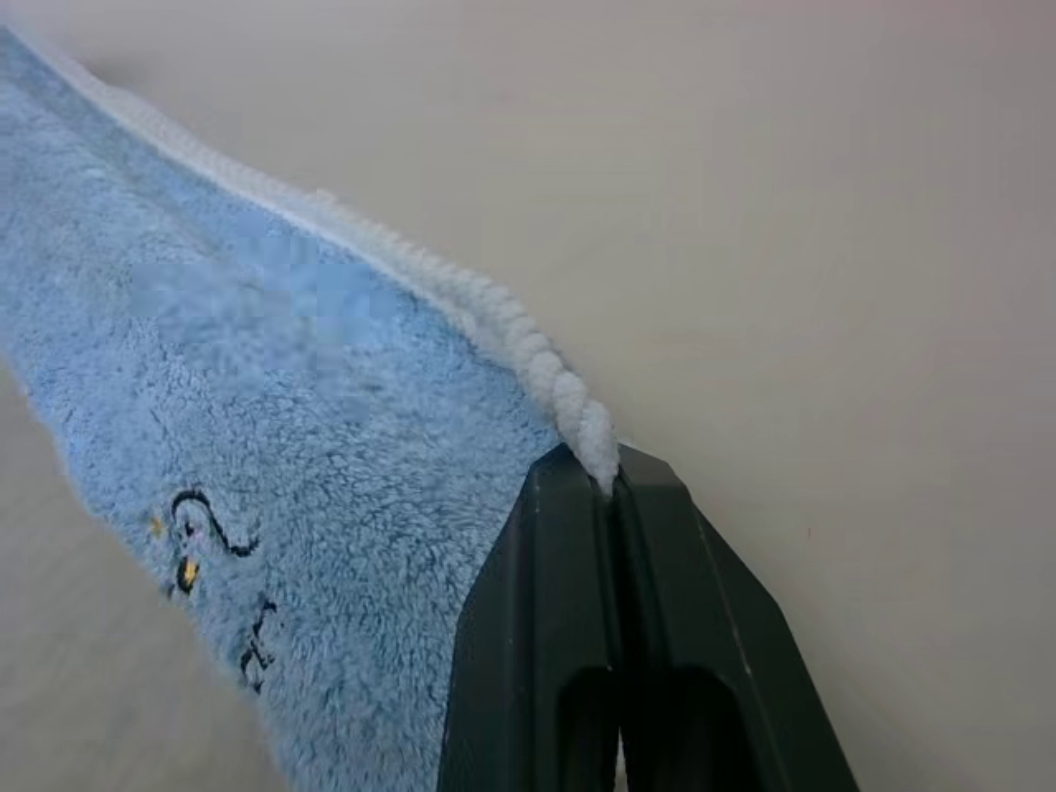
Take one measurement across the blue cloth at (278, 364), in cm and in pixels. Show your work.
Physical size ≈ 7.3 cm
Endpoints: (88, 504), (389, 283)
Size in pixels = √((389 - 88)² + (504 - 283)²) = 373 px
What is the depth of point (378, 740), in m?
0.085
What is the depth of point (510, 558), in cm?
6.8
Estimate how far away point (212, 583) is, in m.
0.107
